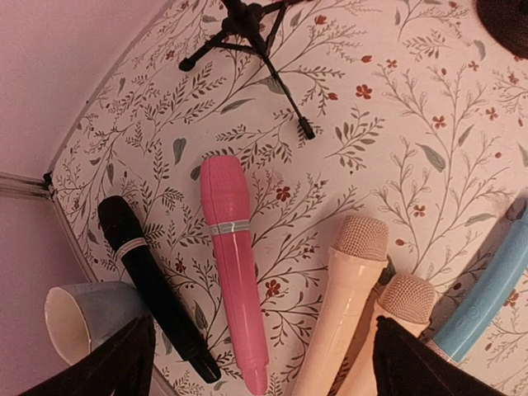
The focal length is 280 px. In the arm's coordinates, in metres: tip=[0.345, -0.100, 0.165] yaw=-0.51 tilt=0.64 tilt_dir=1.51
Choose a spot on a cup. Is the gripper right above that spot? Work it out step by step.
Cup: at (85, 313)
Going straight down, the gripper lands at: (318, 272)
Error right in the picture ≈ -0.181 m
Error up in the picture ≈ -0.037 m
Picture right, in the arm's axes = (cos(yaw), sin(yaw)) = (cos(-0.51), sin(-0.51)) = (0.873, -0.488)
Picture up, in the arm's axes = (-sin(yaw), cos(yaw)) = (0.488, 0.873)
Move = error right × picture right + error up × picture up = -0.181 × (0.873, -0.488) + (-0.037) × (0.488, 0.873) = (-0.176, 0.056) m
Target = tip + move = (0.345, -0.100) + (-0.176, 0.056) = (0.169, -0.044) m
Distance to move = √((-0.176)² + 0.056²) = 0.185 m
Lined up (within 0.02 m)? 0.185 ≥ 0.02, so no
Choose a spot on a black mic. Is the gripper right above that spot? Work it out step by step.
Black mic: at (120, 223)
Going straight down, the gripper lands at: (318, 272)
Error right in the picture ≈ -0.207 m
Error up in the picture ≈ 0.045 m
Picture right, in the arm's axes = (cos(yaw), sin(yaw)) = (cos(-0.51), sin(-0.51)) = (0.873, -0.488)
Picture up, in the arm's axes = (-sin(yaw), cos(yaw)) = (0.488, 0.873)
Move = error right × picture right + error up × picture up = -0.207 × (0.873, -0.488) + 0.045 × (0.488, 0.873) = (-0.159, 0.140) m
Target = tip + move = (0.345, -0.100) + (-0.159, 0.140) = (0.186, 0.040) m
Distance to move = √((-0.159)² + 0.140²) = 0.212 m
Lined up (within 0.02 m)? 0.212 ≥ 0.02, so no
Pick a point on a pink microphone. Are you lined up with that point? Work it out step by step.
Pink microphone: at (223, 179)
Going straight down, the gripper lands at: (318, 272)
Error right in the picture ≈ -0.076 m
Error up in the picture ≈ 0.084 m
Picture right, in the arm's axes = (cos(yaw), sin(yaw)) = (cos(-0.51), sin(-0.51)) = (0.873, -0.488)
Picture up, in the arm's axes = (-sin(yaw), cos(yaw)) = (0.488, 0.873)
Move = error right × picture right + error up × picture up = -0.076 × (0.873, -0.488) + 0.084 × (0.488, 0.873) = (-0.025, 0.110) m
Target = tip + move = (0.345, -0.100) + (-0.025, 0.110) = (0.320, 0.010) m
Distance to move = √((-0.025)² + 0.110²) = 0.113 m
Lined up (within 0.02 m)? 0.113 ≥ 0.02, so no
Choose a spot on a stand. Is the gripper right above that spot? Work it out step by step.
Stand: at (242, 21)
Going straight down, the gripper lands at: (318, 272)
Error right in the picture ≈ -0.044 m
Error up in the picture ≈ 0.217 m
Picture right, in the arm's axes = (cos(yaw), sin(yaw)) = (cos(-0.51), sin(-0.51)) = (0.873, -0.488)
Picture up, in the arm's axes = (-sin(yaw), cos(yaw)) = (0.488, 0.873)
Move = error right × picture right + error up × picture up = -0.044 × (0.873, -0.488) + 0.217 × (0.488, 0.873) = (0.067, 0.211) m
Target = tip + move = (0.345, -0.100) + (0.067, 0.211) = (0.412, 0.111) m
Distance to move = √(0.067² + 0.211²) = 0.221 m
Lined up (within 0.02 m)? 0.221 ≥ 0.02, so no
